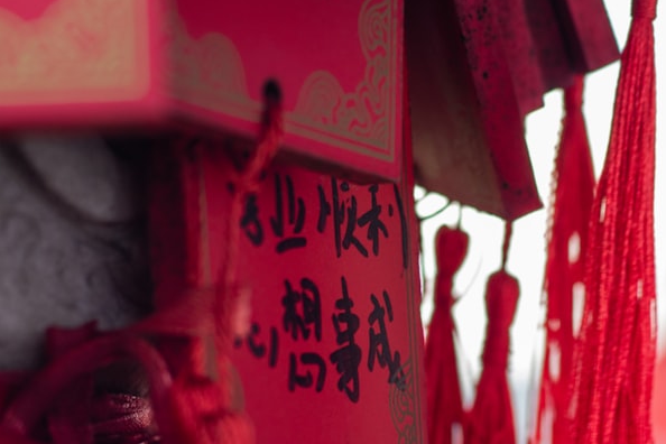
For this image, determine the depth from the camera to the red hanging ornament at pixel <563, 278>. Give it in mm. 434 mm
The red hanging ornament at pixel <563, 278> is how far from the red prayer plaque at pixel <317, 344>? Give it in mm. 86 mm
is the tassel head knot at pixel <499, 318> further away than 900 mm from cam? no
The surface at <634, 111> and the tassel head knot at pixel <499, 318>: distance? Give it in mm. 70 mm
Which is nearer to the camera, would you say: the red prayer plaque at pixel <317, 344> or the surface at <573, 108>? the red prayer plaque at pixel <317, 344>
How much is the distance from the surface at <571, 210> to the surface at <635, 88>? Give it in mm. 56 mm
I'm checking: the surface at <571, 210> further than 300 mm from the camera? yes
